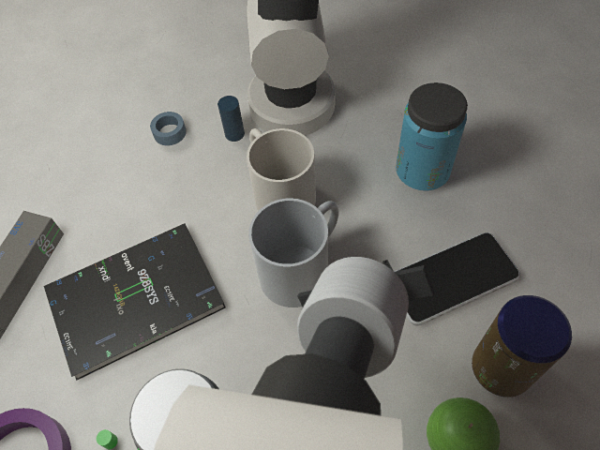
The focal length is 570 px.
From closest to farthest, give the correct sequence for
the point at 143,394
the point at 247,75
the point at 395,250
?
the point at 143,394 < the point at 395,250 < the point at 247,75

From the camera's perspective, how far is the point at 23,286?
0.688m

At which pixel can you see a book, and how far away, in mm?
(131, 300), 672 mm

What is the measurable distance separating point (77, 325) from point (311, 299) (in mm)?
378

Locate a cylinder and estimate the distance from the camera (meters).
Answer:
(231, 118), 0.771 meters

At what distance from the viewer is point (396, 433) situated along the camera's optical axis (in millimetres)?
266

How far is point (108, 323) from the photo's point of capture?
2.159 ft

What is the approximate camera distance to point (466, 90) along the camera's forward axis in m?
0.842

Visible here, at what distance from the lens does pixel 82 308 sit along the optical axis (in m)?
0.670

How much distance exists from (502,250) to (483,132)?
0.634 ft

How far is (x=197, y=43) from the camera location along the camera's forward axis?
0.922 metres

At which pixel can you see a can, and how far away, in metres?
[521, 345], 0.513 metres

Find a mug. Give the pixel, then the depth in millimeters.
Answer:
[291, 243], 708 millimeters

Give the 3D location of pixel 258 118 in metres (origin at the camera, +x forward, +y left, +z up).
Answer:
(0.802, 0.059, 0.149)

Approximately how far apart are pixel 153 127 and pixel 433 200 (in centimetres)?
40.1

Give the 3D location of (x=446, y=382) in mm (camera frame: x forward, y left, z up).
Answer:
(620, -159, -171)

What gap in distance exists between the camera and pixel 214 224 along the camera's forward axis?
74.0 centimetres

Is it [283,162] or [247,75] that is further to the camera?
[247,75]

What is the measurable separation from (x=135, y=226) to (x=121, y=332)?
5.98 inches

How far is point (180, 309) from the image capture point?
66.3cm

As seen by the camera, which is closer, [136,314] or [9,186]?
[136,314]
